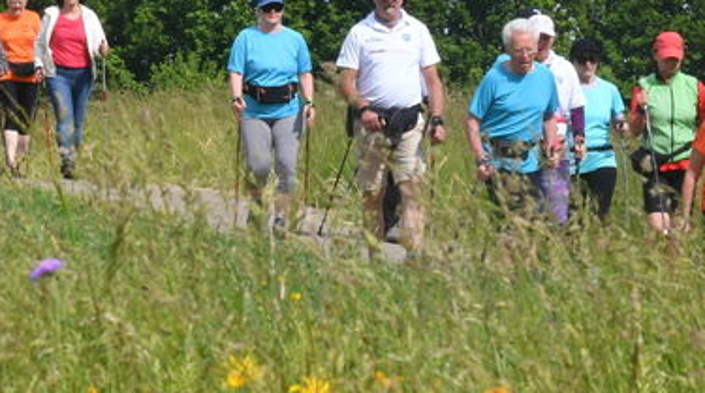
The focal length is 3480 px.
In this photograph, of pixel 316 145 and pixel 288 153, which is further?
pixel 316 145

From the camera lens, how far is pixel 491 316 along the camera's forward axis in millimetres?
9149

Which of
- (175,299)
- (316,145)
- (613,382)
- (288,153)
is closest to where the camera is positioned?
(175,299)

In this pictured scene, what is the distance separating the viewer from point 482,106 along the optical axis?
18081mm

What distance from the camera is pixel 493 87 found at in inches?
708

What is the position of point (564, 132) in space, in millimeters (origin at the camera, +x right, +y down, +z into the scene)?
(1138, -342, 18660)

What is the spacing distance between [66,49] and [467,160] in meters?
4.23

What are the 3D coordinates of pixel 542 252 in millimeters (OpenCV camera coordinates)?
(597, 177, 10962)

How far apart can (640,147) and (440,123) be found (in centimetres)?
177

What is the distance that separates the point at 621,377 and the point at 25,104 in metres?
19.8

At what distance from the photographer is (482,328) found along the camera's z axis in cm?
908

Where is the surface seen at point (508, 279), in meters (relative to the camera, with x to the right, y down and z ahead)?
(0.45, 0.24, 9.95)

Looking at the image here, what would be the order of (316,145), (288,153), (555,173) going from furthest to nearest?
(316,145)
(288,153)
(555,173)

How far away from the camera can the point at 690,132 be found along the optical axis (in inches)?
791

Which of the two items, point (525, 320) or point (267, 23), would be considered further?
point (267, 23)

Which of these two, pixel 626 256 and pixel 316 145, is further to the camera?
pixel 316 145

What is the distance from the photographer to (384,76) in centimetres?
2014

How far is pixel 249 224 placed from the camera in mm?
9233

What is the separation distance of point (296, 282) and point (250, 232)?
104 centimetres

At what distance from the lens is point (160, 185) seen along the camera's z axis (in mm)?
8866

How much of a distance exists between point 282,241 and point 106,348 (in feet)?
7.27

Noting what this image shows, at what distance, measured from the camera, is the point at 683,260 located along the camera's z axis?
9.78 meters

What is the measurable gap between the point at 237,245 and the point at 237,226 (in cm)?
142
